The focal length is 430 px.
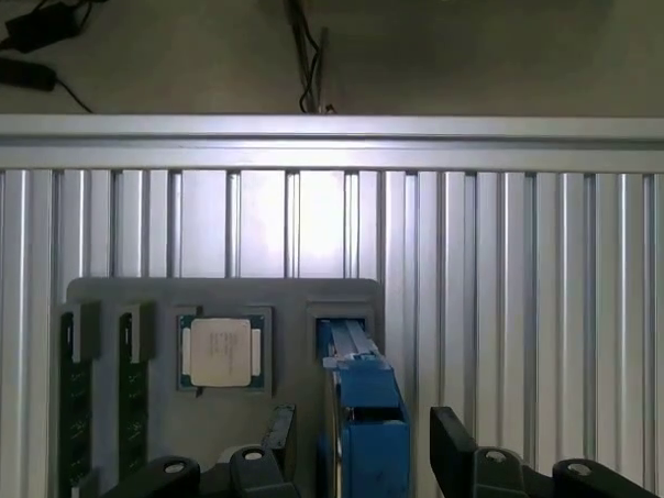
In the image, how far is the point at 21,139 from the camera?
287 mm

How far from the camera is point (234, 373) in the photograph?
0.26 m

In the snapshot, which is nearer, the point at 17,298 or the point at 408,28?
the point at 17,298

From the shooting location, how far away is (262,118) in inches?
11.32

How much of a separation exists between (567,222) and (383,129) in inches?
5.45

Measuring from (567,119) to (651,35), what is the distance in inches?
47.06

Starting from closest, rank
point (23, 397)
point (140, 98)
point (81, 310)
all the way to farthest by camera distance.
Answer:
1. point (81, 310)
2. point (23, 397)
3. point (140, 98)

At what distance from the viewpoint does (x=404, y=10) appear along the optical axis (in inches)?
44.51

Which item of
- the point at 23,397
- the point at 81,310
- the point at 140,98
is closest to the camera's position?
the point at 81,310

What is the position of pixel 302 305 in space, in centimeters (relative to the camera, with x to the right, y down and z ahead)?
(-1.9, 3.6, 27.8)

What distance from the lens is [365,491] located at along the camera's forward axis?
12.3 centimetres

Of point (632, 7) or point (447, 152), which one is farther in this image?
point (632, 7)

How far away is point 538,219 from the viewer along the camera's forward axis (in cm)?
28.8

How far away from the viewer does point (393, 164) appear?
0.29m

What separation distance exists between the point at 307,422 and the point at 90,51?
1.22 m

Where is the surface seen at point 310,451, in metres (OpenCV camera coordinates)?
(-0.014, 0.130, 0.276)

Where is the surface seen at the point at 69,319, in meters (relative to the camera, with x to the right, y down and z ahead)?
(-0.156, 0.042, 0.254)

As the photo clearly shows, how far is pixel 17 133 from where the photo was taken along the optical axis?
11.23 inches

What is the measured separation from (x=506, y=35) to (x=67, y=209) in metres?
1.19

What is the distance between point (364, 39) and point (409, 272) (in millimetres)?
1011

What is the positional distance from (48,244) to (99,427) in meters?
0.12

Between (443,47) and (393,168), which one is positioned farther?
(443,47)

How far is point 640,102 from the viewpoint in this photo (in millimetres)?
1130
